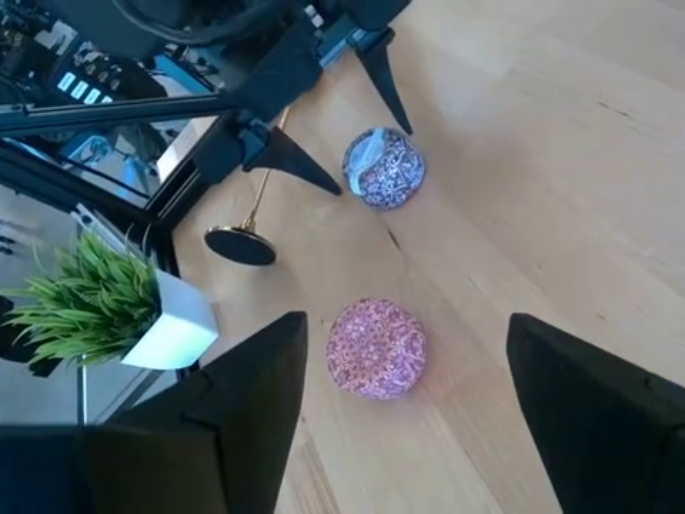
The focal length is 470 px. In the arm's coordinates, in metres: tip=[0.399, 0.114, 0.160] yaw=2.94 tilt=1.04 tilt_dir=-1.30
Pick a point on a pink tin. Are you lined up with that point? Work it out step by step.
Pink tin: at (376, 347)
Spot straight below the gripper: (607, 426)
Offset right in the picture ≈ -0.111 m
Offset up in the picture ≈ 0.052 m
Picture right, in the arm's axes = (cos(yaw), sin(yaw)) = (cos(2.94), sin(2.94)) = (-0.980, 0.200)
Picture up, in the arm's axes = (-sin(yaw), cos(yaw)) = (-0.200, -0.980)
Move = offset right × picture right + offset up × picture up = -0.111 × (-0.980, 0.200) + 0.052 × (-0.200, -0.980) = (0.098, -0.073) m
Target = tip + move = (0.399, 0.114) + (0.098, -0.073) = (0.497, 0.041) m
Distance to move = √(0.098² + (-0.073)²) = 0.122 m
Lined up (within 0.02 m)? 0.122 ≥ 0.02, so no
